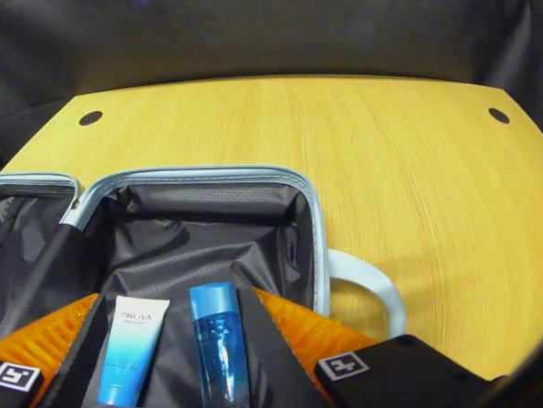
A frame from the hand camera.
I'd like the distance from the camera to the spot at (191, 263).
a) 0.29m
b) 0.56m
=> a
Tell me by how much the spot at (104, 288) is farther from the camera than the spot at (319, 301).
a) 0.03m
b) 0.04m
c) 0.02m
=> b
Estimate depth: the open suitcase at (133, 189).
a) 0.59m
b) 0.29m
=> b
